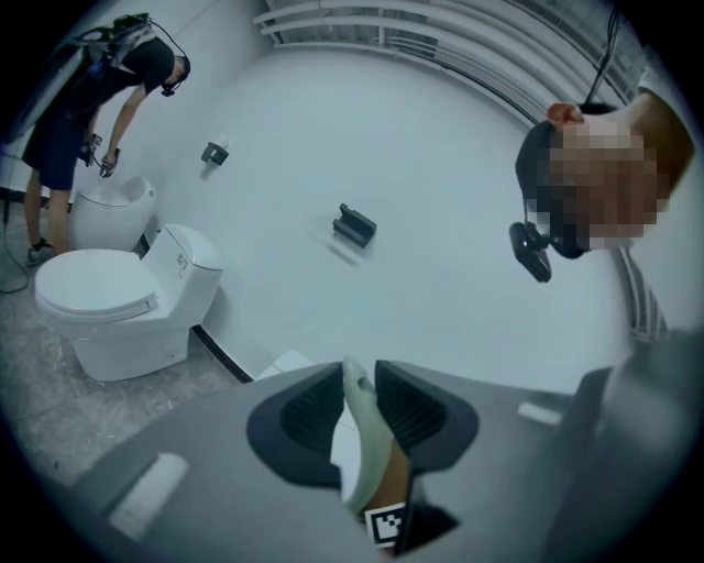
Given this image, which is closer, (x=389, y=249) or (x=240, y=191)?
(x=389, y=249)

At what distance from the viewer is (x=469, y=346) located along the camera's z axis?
68.2 centimetres

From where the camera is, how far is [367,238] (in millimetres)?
703

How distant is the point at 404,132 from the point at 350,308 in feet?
3.228

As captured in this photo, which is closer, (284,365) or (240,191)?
(284,365)

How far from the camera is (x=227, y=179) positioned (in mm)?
808

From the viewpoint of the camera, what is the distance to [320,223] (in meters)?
0.750

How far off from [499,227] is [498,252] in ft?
0.445

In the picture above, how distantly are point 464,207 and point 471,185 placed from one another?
0.146 m

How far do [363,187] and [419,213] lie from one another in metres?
0.294

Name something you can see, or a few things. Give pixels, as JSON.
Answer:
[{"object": "pale green handle", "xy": [372, 451]}]

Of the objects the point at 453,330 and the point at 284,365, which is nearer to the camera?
the point at 284,365

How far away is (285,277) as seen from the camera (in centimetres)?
76.7

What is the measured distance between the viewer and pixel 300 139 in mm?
758

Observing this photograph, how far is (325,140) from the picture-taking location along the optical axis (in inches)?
29.30

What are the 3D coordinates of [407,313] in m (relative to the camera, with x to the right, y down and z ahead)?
(0.236, 0.146, 0.714)

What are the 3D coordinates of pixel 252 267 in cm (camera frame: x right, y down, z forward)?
(-53.8, -7.2, 78.6)

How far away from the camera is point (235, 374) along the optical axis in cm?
80.7
